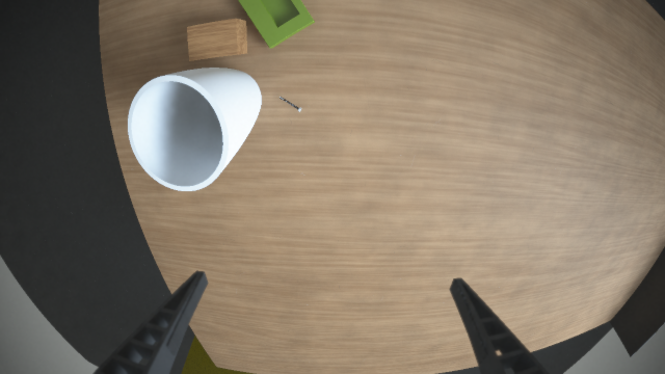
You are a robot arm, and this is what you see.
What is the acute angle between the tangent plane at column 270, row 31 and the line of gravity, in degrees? approximately 89 deg
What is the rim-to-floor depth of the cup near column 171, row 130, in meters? approximately 0.13 meters
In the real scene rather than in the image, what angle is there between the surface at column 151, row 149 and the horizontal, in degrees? approximately 89 deg
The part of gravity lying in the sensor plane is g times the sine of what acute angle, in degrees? approximately 29 deg
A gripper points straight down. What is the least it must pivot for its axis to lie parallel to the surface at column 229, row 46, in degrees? approximately 90 deg
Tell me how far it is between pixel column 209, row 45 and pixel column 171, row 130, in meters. approximately 0.09 meters
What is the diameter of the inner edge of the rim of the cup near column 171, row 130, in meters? approximately 0.08 meters
